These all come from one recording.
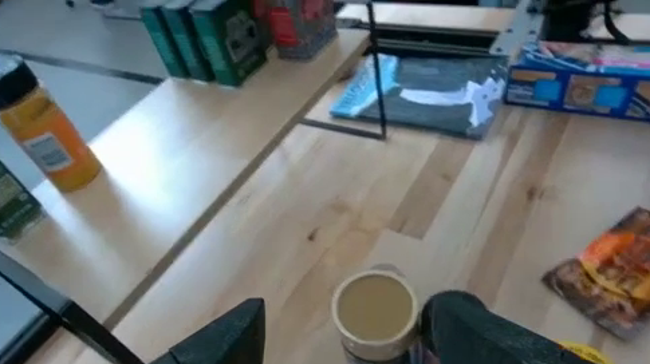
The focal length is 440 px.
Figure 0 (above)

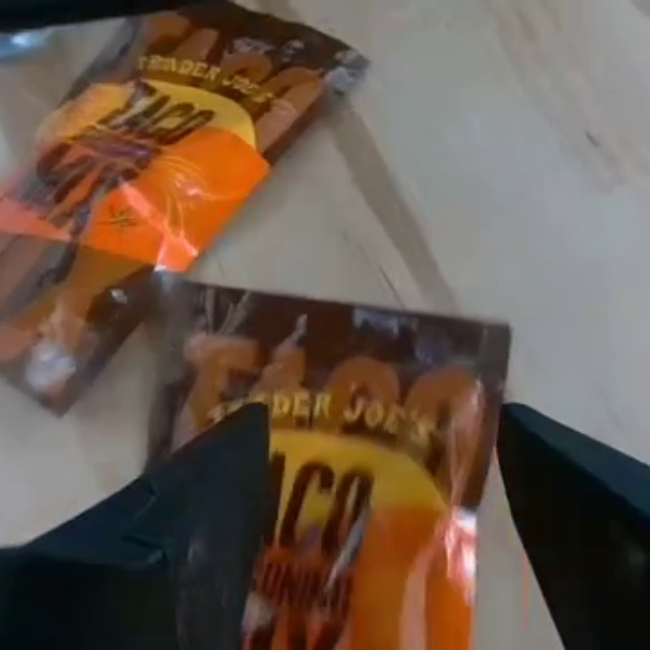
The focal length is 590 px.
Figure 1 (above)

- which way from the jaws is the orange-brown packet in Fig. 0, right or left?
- Right.
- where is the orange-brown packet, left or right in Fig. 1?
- Left.
